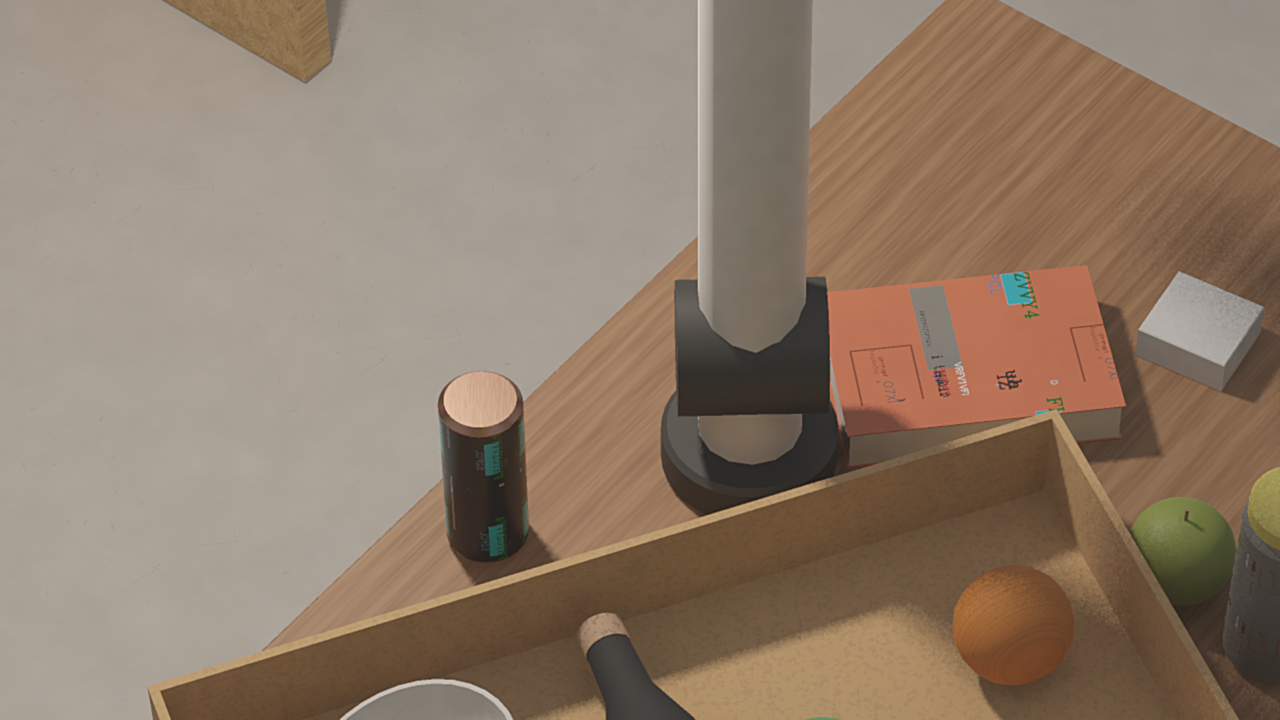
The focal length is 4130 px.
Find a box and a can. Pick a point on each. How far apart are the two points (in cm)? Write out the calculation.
Box: at (1199, 331), depth ≈ 272.6 cm
Can: at (484, 466), depth ≈ 256.0 cm
Offset in the image plane ≈ 47.3 cm
Depth offset = 272.6 − 256.0 = 16.6 cm
Distance = √(offset in the image plane² + depth offset²) = √(47.3² + 16.6²) = 50.1 cm
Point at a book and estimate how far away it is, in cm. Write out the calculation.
Pixel: (968, 361)
Edges: (830, 381), (1109, 351)
Size in the image = √((1109 − 830)² + (381 − 351)²) = 281 px
Real size ≈ 18.5 cm
Depth = focal length × real size / size in the image = 4130 × 18.5 / 281 = 271.9 cm
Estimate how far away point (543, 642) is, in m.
2.590
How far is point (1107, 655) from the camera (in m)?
2.583
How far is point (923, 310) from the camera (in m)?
2.731
